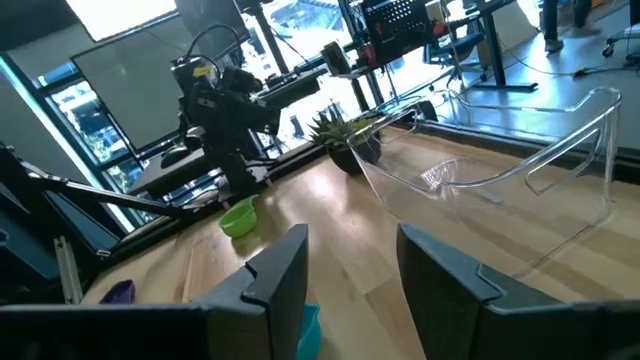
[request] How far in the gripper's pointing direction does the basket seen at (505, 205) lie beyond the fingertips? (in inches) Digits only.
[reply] 9.1
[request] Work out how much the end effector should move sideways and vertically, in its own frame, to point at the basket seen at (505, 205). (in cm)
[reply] 18.8 to the right; 9.6 down
